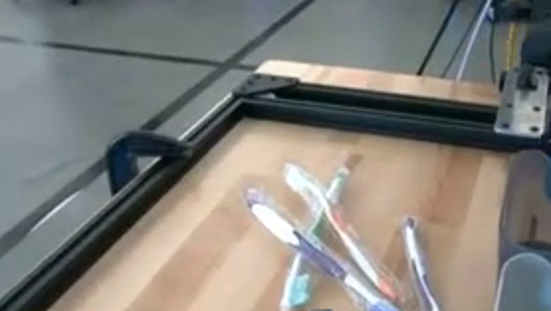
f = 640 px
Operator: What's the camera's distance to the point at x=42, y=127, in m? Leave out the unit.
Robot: 2.766
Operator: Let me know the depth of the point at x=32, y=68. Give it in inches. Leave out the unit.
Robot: 131.2
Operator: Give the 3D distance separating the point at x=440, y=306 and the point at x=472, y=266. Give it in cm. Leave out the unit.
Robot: 5.6
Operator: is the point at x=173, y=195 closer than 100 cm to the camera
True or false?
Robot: true
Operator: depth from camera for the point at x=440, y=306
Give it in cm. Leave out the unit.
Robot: 44.5
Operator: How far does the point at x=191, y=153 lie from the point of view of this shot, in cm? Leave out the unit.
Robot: 64.0
